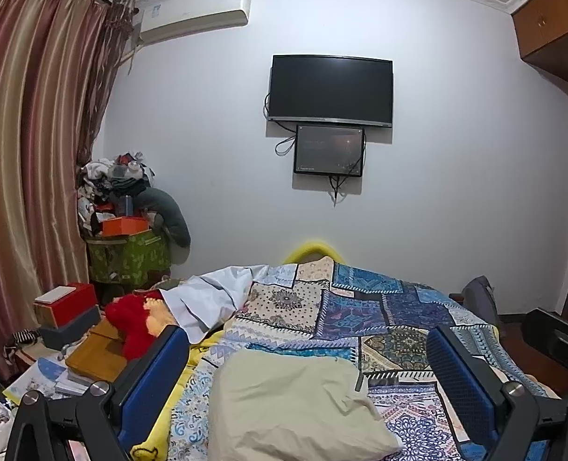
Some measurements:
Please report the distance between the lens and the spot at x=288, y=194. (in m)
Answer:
About 1.80 m.
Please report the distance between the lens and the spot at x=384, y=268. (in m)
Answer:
About 1.77 m.
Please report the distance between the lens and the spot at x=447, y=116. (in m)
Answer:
About 1.54 m.
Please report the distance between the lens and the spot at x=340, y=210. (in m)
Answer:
About 1.76 m.
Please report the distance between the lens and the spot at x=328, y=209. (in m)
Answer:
About 1.77 m.
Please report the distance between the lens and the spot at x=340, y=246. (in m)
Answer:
About 1.80 m.
